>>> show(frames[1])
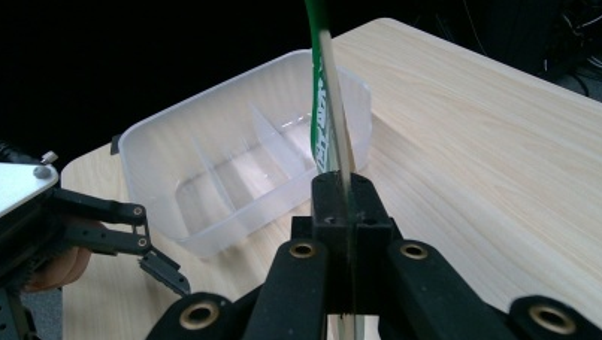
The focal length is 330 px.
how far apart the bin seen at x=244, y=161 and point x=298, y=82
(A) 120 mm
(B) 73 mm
(A)
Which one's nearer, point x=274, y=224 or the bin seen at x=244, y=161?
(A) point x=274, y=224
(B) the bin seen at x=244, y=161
(A)
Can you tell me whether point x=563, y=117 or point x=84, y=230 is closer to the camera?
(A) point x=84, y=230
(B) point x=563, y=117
(A)
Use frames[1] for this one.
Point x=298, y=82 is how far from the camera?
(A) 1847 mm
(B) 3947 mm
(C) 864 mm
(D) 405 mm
(D)
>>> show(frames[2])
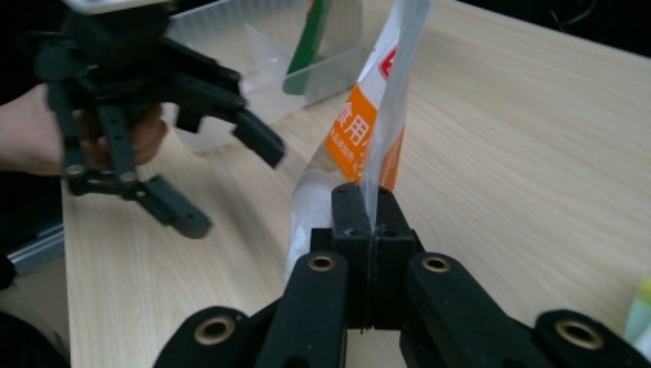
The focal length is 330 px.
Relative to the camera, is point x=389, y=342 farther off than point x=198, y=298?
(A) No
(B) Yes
(A)
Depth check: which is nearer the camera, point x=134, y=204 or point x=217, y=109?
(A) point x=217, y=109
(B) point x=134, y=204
(A)
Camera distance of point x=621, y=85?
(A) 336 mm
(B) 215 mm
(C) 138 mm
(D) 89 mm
(A)
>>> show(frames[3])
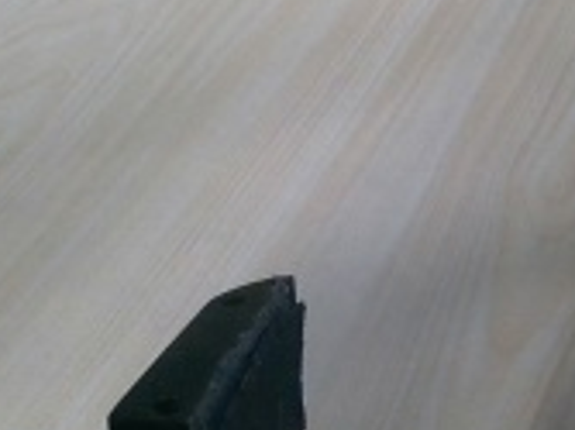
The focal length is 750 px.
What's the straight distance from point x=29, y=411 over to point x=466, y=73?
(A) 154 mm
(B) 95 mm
(A)
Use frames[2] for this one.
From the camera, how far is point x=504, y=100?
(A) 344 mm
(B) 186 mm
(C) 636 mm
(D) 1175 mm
(A)
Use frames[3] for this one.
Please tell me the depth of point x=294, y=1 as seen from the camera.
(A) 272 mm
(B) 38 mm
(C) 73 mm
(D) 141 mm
(A)
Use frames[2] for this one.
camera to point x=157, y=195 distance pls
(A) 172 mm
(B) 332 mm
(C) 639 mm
(A)
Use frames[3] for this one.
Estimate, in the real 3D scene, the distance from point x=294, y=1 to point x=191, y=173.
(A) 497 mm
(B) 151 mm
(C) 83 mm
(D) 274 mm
(C)
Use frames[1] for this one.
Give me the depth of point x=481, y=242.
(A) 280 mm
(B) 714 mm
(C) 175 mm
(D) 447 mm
(A)
